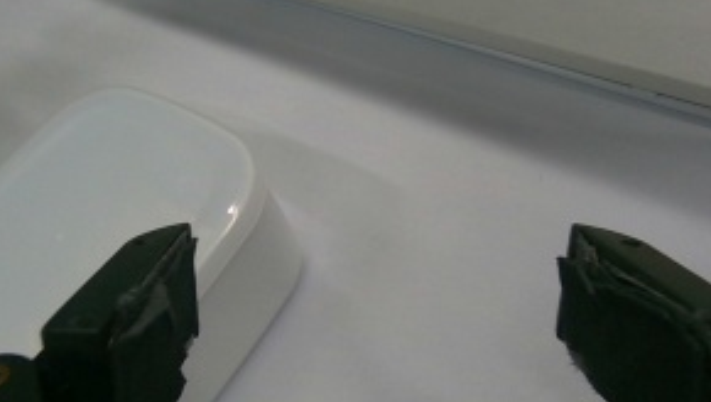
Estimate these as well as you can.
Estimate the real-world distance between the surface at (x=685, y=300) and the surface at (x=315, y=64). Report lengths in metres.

Around 0.244 m.

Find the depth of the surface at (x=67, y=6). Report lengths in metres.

Depth: 0.392 m.

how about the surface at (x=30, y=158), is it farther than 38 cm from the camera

no

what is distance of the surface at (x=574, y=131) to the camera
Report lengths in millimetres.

Looks like 226 mm.

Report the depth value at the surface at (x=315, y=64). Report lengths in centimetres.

The depth is 29.0 cm.

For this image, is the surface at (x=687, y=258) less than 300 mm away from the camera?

yes

